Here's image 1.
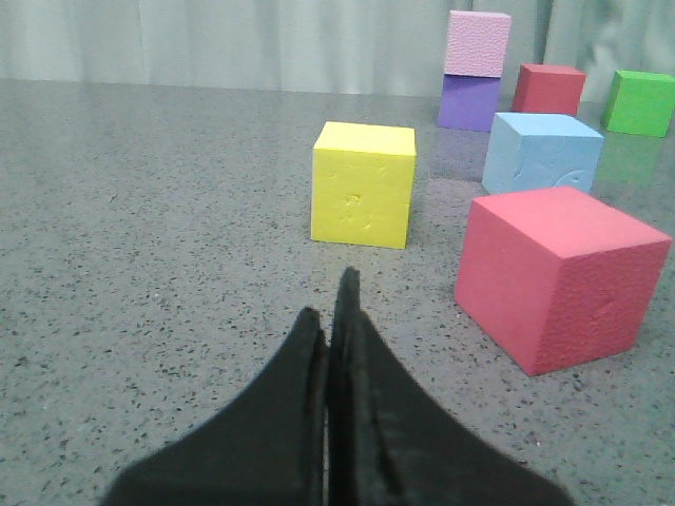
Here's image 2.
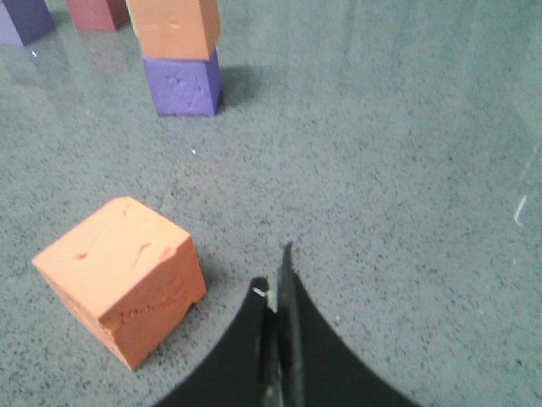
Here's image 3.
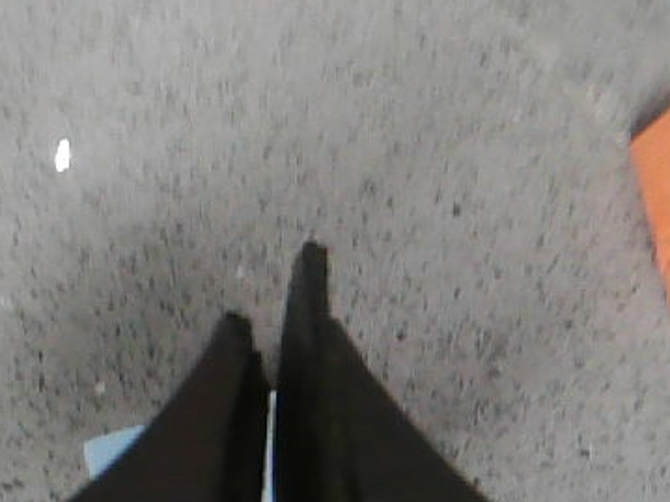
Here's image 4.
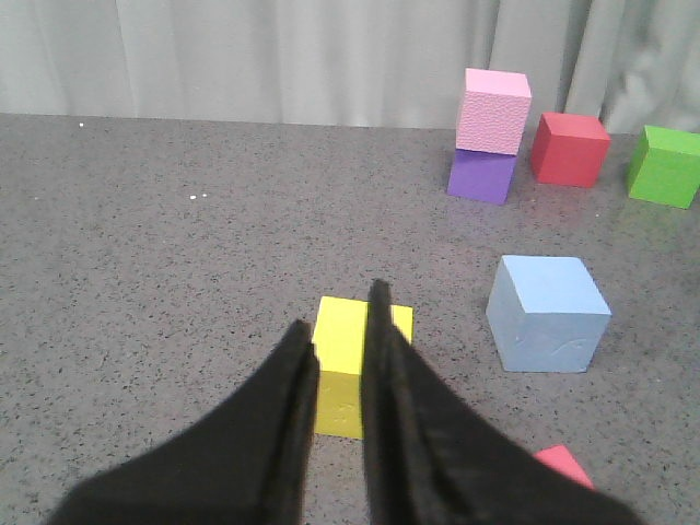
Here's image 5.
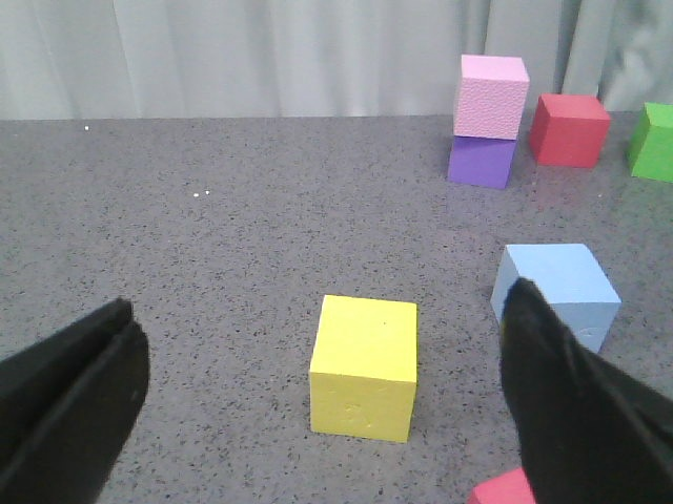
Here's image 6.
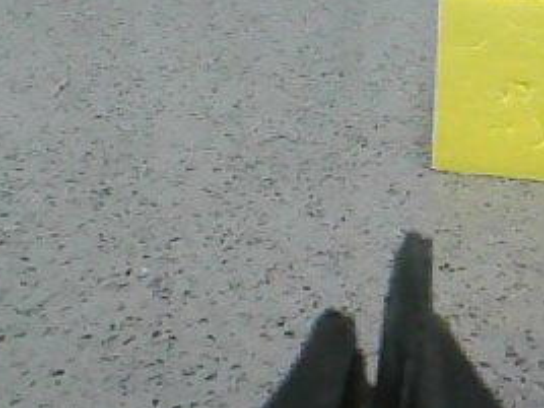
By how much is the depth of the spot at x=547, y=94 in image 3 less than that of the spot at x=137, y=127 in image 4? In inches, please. 13.1 in
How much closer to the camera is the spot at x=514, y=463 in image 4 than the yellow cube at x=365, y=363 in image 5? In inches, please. 8.7 in
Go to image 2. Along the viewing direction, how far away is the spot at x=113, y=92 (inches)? 18.2 in
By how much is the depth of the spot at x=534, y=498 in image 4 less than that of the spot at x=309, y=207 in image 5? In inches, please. 17.9 in
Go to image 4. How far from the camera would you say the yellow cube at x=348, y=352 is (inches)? 12.3 in
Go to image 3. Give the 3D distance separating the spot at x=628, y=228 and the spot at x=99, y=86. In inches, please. 7.5 in
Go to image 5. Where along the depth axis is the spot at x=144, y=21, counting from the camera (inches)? 23.9 in
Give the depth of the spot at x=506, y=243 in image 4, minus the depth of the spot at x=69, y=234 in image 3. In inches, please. 8.2 in
